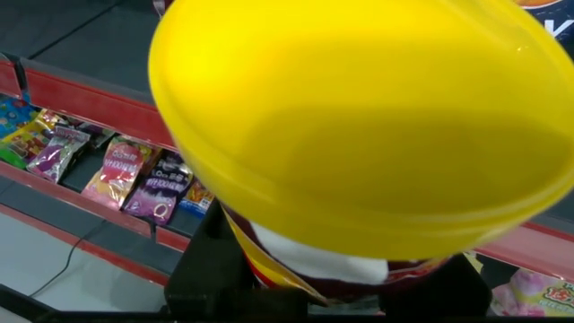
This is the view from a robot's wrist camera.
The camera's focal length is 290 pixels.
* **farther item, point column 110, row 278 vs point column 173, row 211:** point column 110, row 278
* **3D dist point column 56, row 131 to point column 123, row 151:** 210 mm
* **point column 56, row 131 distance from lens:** 767 mm
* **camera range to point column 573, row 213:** 220 mm
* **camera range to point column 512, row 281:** 518 mm
